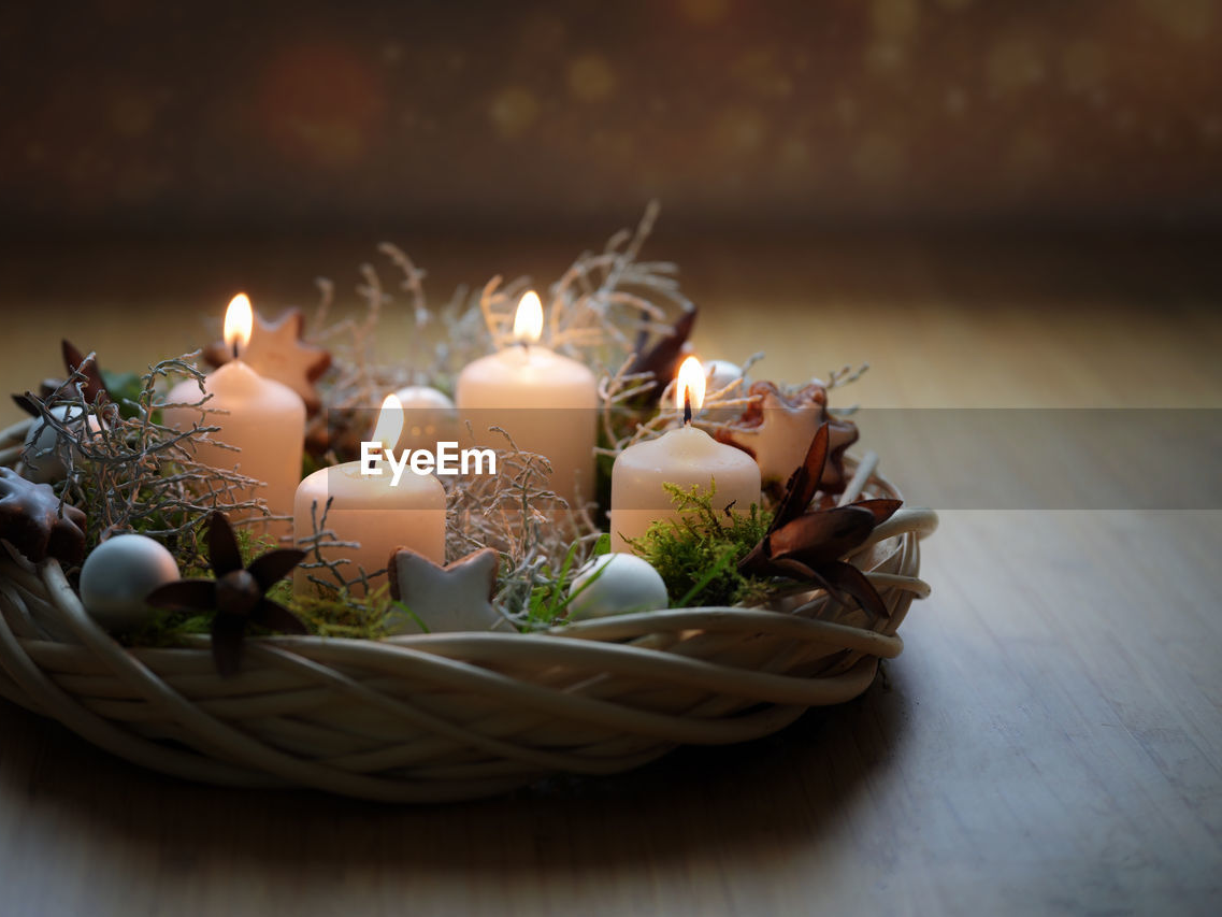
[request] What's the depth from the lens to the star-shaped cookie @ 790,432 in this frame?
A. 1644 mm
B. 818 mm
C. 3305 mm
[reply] B
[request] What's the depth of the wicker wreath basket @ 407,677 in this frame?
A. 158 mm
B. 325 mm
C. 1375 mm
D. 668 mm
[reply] D
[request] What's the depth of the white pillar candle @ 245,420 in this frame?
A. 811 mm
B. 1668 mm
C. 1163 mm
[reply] A
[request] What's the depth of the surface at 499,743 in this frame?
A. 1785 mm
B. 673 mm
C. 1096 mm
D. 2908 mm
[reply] B
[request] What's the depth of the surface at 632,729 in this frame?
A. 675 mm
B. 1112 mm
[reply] A
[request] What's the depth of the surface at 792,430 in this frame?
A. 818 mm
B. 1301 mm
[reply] A
